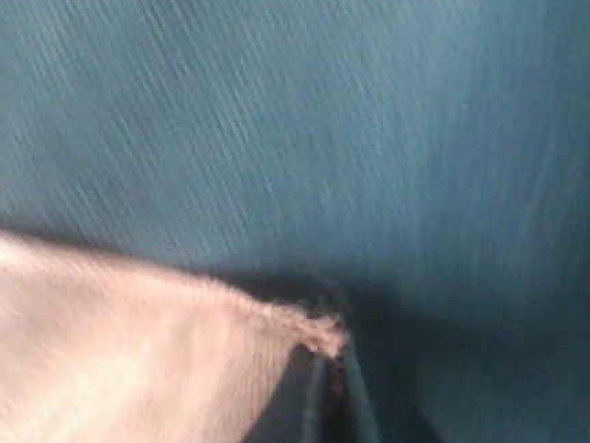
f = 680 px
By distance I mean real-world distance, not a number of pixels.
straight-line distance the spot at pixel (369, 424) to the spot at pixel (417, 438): 6 millimeters
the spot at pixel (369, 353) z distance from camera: 112 millimeters
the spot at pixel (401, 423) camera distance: 89 millimeters
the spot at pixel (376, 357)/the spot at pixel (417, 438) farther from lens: the spot at pixel (376, 357)
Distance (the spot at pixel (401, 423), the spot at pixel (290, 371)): 22 millimeters
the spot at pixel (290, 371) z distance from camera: 104 millimeters
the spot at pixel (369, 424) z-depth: 88 millimeters
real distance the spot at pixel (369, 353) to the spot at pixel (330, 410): 14 millimeters
